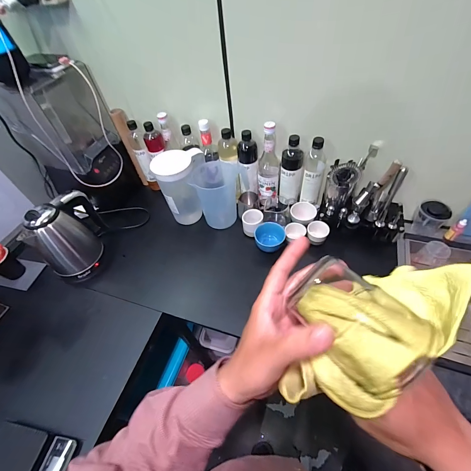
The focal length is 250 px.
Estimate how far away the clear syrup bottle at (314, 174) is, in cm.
77.6
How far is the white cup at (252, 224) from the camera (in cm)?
83.0
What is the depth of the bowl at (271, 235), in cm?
79.5
